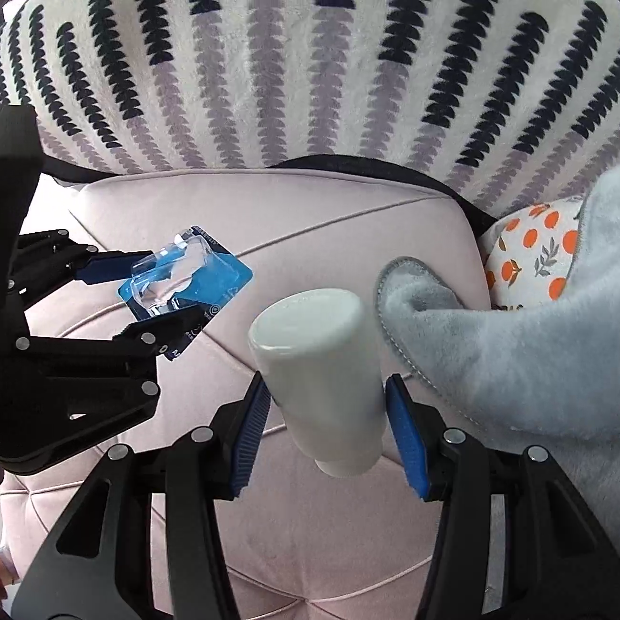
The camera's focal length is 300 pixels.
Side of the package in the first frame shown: left.
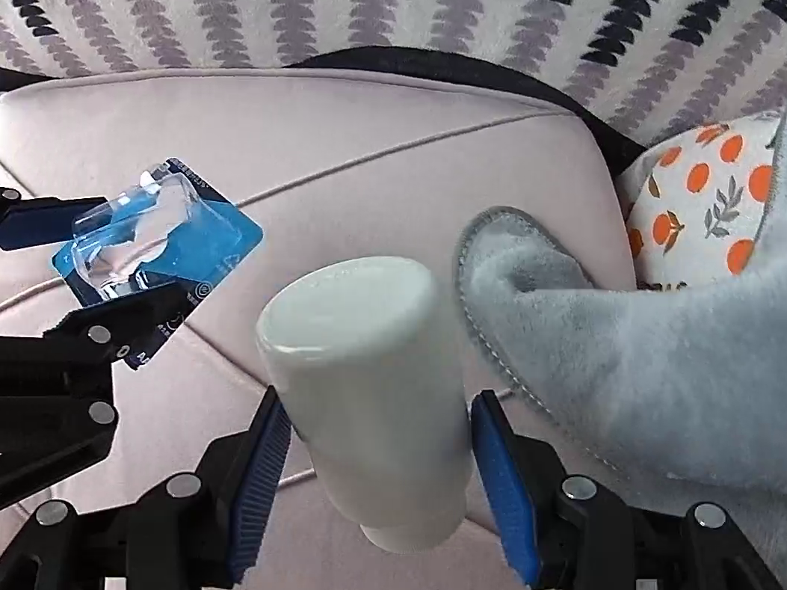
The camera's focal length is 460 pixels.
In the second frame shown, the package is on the left.
